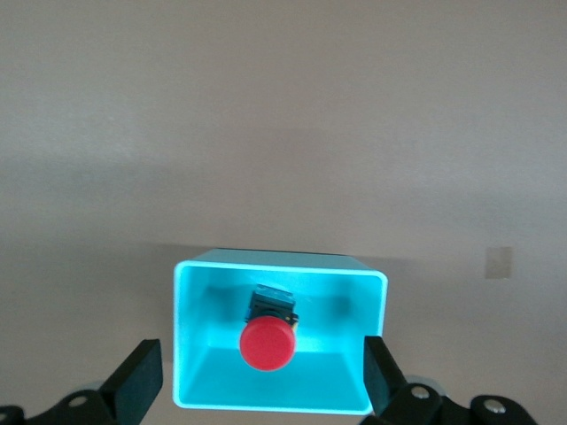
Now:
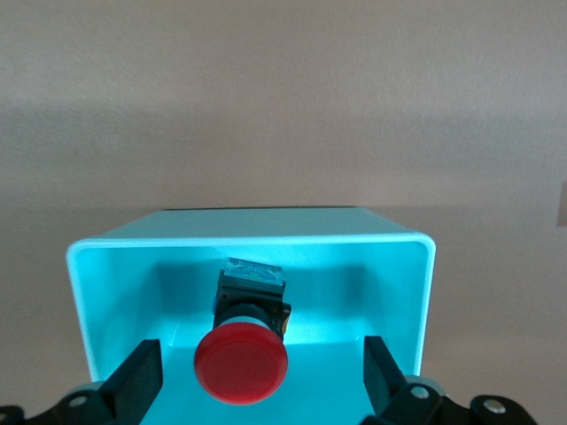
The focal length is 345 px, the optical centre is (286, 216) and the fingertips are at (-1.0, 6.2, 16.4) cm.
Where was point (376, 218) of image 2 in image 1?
[356, 261]
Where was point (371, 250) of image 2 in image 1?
[351, 285]
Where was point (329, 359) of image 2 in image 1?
[320, 363]
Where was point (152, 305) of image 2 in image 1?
[204, 313]
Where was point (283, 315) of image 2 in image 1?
[293, 321]
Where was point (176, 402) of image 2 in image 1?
[215, 379]
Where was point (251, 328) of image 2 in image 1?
[275, 321]
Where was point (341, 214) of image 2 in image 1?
[333, 259]
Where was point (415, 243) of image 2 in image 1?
[374, 277]
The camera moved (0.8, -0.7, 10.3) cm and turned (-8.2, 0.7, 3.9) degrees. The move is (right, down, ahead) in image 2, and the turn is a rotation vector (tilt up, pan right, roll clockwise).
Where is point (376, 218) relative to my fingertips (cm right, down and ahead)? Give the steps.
Same point in image 1: (356, 261)
Lens distortion: small, but the shift is too small to rely on once the turn is undone
Depth ~ 17.4 cm
Right of the camera = (x - centre x) * depth / focal length = (376 - 286) * 17.4 / 345 = 4.5 cm
Down from the camera = (y - centre y) * depth / focal length = (218 - 216) * 17.4 / 345 = 0.1 cm
From the fingertips = (right, down, depth) - fingertips = (4.5, 0.1, 17.4) - (-1.0, 6.2, 16.4) = (5.5, -6.1, 1.0) cm
Is that point where the fingertips would close? no
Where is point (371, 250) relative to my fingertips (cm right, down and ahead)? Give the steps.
Same point in image 1: (351, 285)
Lens distortion: small, but the shift is too small to rely on once the turn is undone
Depth ~ 19.9 cm
Right of the camera = (x - centre x) * depth / focal length = (371 - 286) * 19.9 / 345 = 4.9 cm
Down from the camera = (y - centre y) * depth / focal length = (250 - 216) * 19.9 / 345 = 2.0 cm
From the fingertips = (right, down, depth) - fingertips = (4.9, 2.0, 19.9) - (-1.0, 6.2, 16.4) = (5.9, -4.2, 3.5) cm
Is that point where the fingertips would close? no
